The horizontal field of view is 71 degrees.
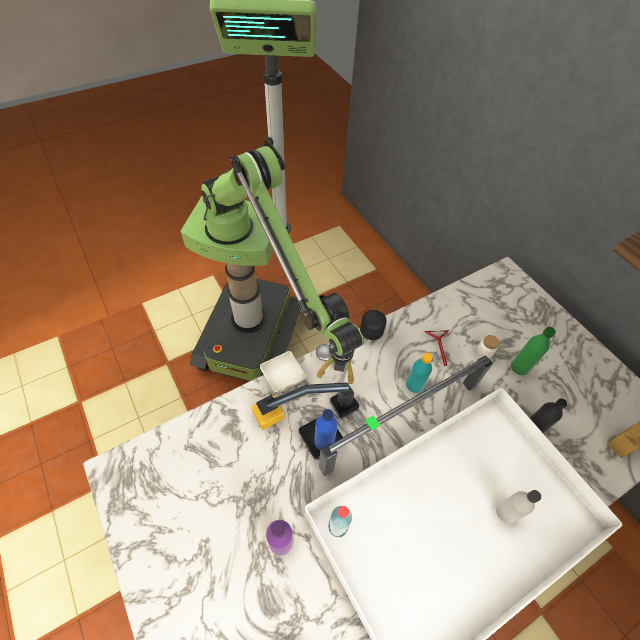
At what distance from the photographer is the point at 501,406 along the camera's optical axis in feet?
5.315

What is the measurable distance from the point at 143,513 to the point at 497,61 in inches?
85.24

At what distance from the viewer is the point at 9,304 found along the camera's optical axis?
9.283ft

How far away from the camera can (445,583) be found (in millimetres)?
1298

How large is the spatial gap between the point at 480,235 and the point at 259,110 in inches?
107.12

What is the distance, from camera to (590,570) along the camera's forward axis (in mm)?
2097

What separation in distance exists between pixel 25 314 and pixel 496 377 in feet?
8.977

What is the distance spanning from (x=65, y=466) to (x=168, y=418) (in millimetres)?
535

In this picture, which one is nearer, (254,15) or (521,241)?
(254,15)

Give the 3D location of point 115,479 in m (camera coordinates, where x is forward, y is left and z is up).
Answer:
(1.434, 0.653, -0.509)

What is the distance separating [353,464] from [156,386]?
4.846ft

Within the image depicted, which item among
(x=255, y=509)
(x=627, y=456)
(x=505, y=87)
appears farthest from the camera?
(x=505, y=87)

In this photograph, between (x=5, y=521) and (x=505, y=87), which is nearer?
(x=505, y=87)

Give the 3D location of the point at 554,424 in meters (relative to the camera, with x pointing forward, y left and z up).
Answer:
(1.595, -0.832, -0.371)

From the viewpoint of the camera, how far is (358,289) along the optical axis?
2990mm

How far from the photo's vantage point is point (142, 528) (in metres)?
1.357

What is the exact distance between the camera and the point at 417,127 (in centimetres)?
246.7

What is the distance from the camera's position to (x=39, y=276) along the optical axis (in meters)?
2.965

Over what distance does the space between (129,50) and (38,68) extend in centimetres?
81.8

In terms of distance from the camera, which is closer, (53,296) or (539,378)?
(539,378)

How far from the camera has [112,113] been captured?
4051 millimetres

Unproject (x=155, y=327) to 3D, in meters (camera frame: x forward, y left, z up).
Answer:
(2.762, 1.011, -0.046)

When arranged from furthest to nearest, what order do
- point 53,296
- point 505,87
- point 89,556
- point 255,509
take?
point 53,296 > point 89,556 > point 505,87 > point 255,509
